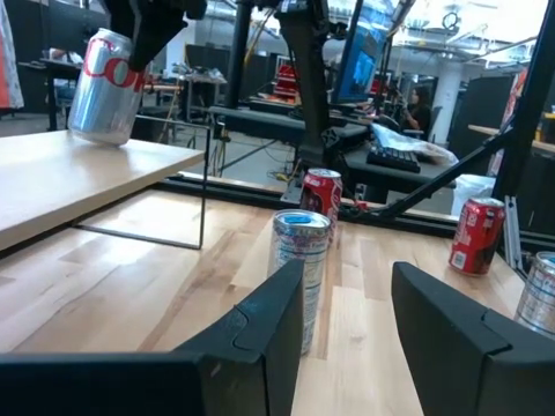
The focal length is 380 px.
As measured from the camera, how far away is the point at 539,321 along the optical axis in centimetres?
31.9

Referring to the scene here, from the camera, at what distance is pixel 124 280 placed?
1.529 feet

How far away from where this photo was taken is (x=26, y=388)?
0.04 meters

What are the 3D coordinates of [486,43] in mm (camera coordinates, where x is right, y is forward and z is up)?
(2338, 3967, 1850)

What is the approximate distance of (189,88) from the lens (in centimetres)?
377.6

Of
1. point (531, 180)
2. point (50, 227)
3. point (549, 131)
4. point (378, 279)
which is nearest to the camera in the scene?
point (50, 227)

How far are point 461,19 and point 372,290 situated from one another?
452.5 cm

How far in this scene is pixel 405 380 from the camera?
0.34m

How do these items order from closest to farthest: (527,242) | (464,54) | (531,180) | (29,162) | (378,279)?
1. (29,162)
2. (378,279)
3. (527,242)
4. (531,180)
5. (464,54)

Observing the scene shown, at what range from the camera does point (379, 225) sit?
75.9 centimetres

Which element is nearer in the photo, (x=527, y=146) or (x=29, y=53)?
(x=527, y=146)

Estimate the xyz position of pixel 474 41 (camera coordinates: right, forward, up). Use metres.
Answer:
(2.218, 3.997, 1.883)

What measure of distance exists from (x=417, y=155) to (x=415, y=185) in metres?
0.24

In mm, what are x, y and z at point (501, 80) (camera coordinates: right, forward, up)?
(2306, 3632, 1320)

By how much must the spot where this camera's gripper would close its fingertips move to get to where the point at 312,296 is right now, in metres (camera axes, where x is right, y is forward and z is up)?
(0.011, 0.231, -0.060)

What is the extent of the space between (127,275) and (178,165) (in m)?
0.15

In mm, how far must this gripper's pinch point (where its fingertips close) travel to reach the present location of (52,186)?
283

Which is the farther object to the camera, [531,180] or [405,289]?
[531,180]

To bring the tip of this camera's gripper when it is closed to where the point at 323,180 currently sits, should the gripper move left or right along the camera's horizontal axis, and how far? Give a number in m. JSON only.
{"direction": "right", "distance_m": 0.049}

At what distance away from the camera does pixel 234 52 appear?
3.999ft

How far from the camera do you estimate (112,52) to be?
448 millimetres

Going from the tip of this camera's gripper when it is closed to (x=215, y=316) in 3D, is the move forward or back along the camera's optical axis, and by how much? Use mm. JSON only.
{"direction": "forward", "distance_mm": 307}

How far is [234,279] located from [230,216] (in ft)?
0.79

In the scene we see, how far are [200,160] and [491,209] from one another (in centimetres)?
43.5

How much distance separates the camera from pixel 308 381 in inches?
13.00

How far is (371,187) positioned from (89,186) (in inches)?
30.38

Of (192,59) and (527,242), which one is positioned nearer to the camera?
(527,242)
